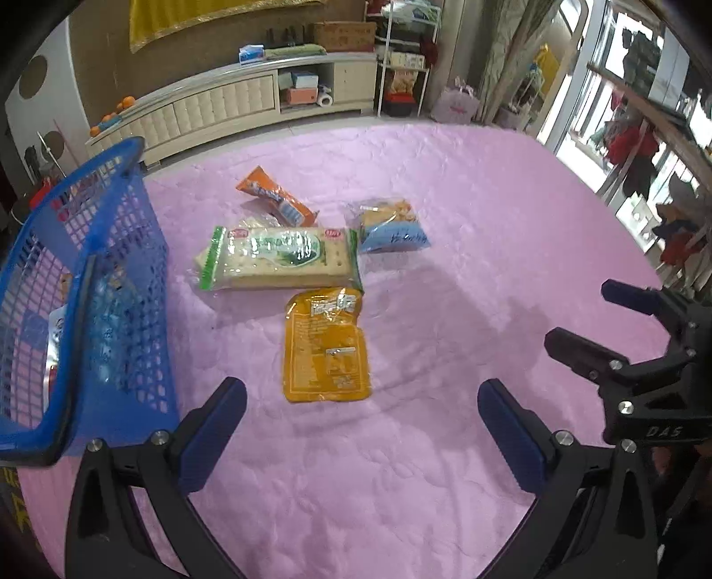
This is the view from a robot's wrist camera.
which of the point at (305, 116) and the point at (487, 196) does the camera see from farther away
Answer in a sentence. Between the point at (305, 116) and the point at (487, 196), the more distant from the lens is the point at (305, 116).
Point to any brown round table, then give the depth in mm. I'd need a view that shows the brown round table, and this one doesn't.
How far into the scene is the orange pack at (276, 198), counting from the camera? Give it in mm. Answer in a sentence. Measured from the camera, the orange pack at (276, 198) is 248 millimetres away.
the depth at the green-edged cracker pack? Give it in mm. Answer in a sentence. The z-distance from the camera to the green-edged cracker pack is 210 millimetres.
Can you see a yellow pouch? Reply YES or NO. YES
